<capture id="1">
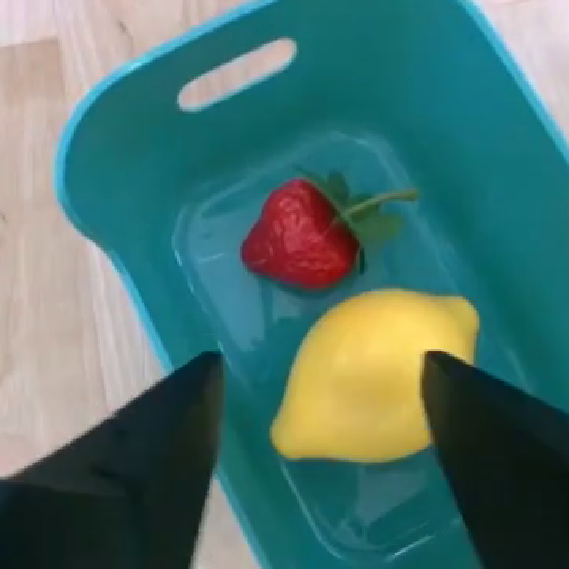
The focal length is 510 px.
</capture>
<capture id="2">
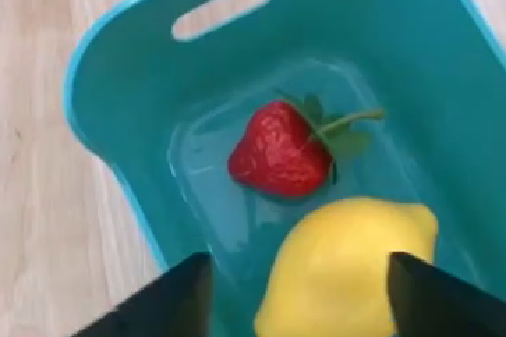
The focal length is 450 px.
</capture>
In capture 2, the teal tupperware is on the right.
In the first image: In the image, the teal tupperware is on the right.
